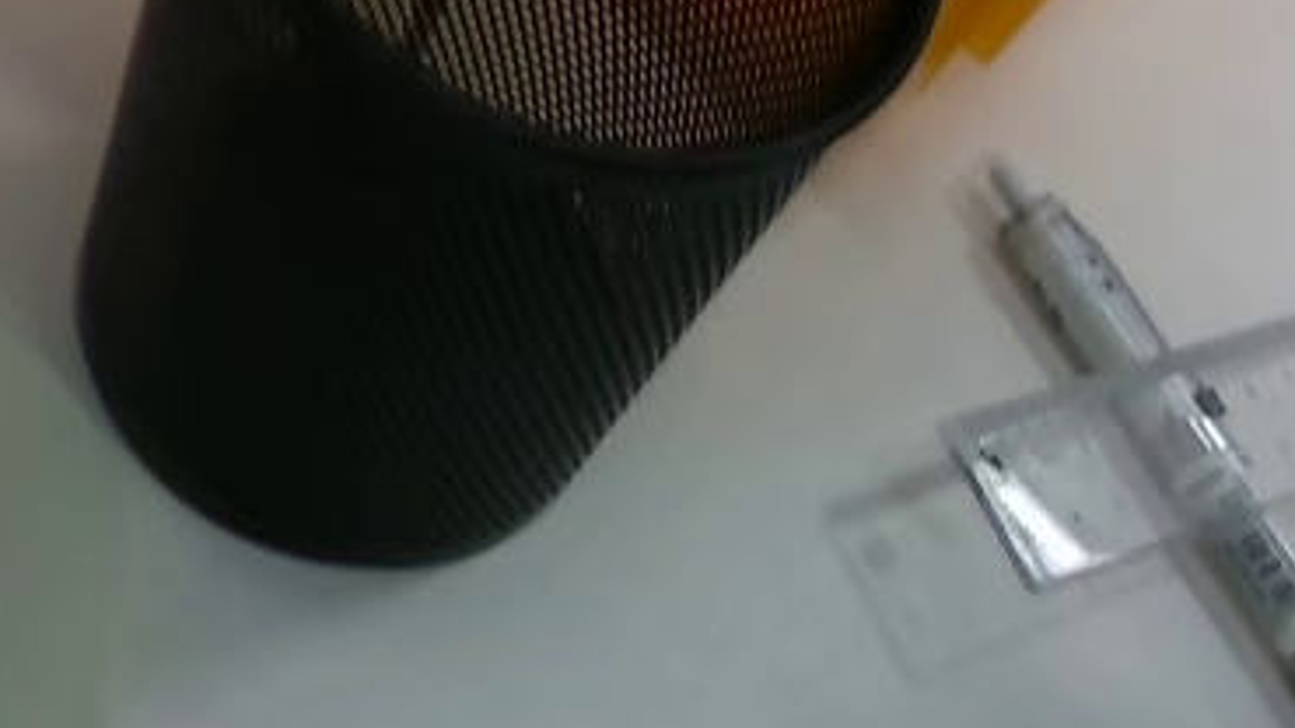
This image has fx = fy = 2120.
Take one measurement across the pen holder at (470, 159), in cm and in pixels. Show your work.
Actual size ≈ 7.9 cm
Edge pixels: (139, 34), (802, 179)
Apparent size = √((802 − 139)² + (179 − 34)²) = 679 px
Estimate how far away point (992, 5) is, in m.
0.308
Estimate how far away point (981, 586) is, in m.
0.330
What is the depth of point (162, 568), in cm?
28.9
